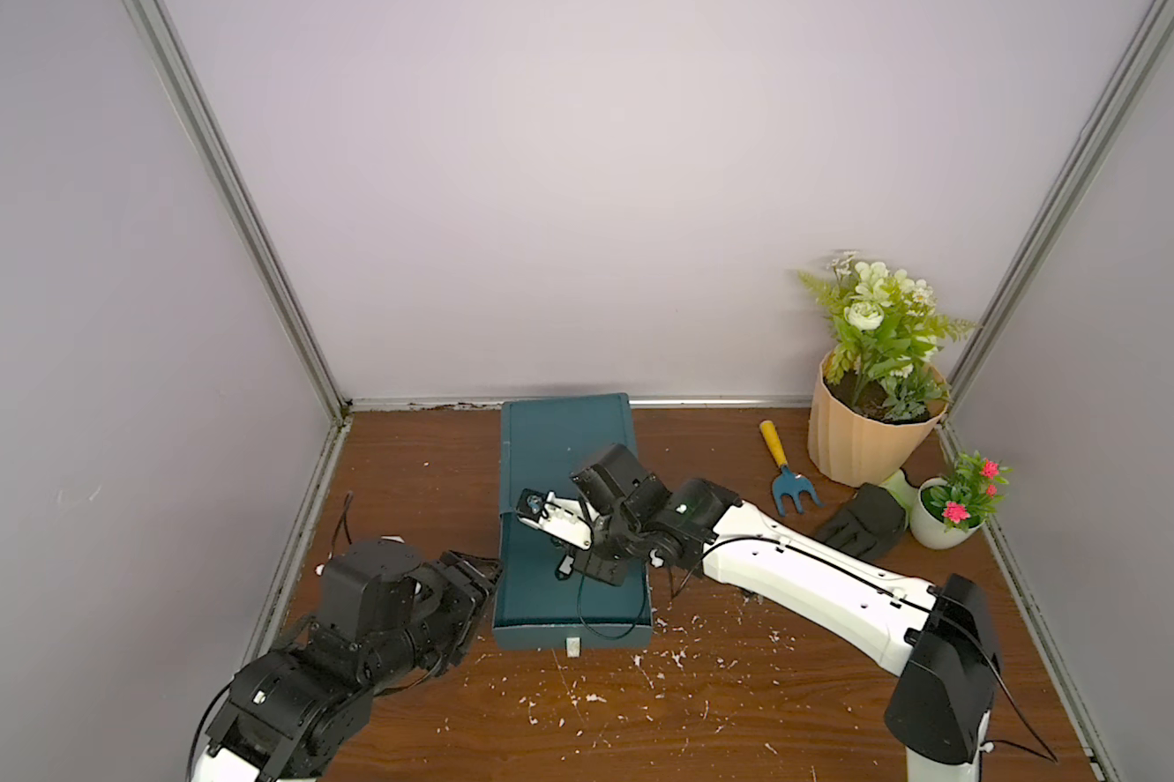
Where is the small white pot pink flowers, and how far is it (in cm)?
(946, 511), 93.0 cm
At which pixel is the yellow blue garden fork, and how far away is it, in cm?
(786, 483), 110.6 cm
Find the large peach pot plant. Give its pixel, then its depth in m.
(880, 386), 1.031 m
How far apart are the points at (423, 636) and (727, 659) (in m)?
0.506
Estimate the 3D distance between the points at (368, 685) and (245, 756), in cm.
8.6
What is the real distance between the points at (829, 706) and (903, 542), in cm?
31.6
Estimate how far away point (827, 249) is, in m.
0.993
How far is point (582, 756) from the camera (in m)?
0.834
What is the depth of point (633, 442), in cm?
88.1
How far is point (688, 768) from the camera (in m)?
0.820
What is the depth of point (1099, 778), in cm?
82.2
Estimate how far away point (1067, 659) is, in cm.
95.7
